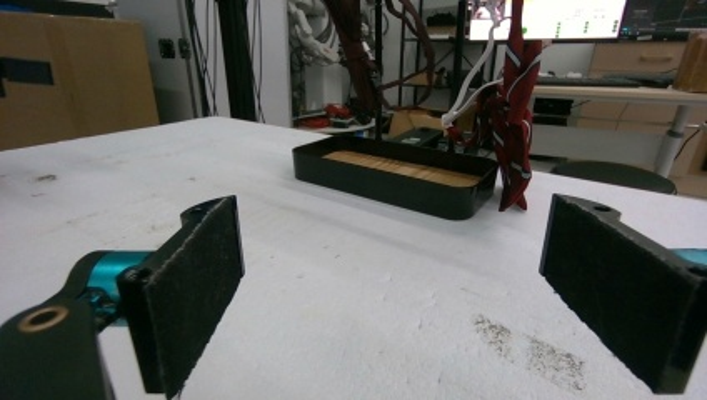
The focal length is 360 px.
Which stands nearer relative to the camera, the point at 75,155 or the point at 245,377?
the point at 245,377

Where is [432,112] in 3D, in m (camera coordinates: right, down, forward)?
(0.605, -0.663, 2.766)

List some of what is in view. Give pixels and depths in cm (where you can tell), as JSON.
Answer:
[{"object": "tray", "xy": [392, 195], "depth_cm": 32.6}, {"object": "ties", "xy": [511, 125]}]

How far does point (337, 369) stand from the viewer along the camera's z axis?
163mm

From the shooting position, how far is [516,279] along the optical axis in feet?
0.74

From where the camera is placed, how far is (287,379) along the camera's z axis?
0.519ft

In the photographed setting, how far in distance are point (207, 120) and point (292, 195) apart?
43.8 centimetres

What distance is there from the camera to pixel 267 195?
0.35 m

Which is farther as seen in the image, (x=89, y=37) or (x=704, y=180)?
(x=704, y=180)

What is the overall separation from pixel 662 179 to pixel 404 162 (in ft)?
3.48

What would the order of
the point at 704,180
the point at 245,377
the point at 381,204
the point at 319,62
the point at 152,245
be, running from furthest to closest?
the point at 319,62 > the point at 704,180 > the point at 381,204 > the point at 152,245 > the point at 245,377

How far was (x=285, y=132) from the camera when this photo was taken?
0.60 meters

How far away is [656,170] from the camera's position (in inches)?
61.94

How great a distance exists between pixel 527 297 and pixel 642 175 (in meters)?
1.15

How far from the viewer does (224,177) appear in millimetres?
397

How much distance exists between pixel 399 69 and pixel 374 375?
11.080 ft

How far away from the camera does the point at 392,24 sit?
3206 millimetres

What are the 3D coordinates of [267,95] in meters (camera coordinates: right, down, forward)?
(-0.576, -0.696, 2.433)
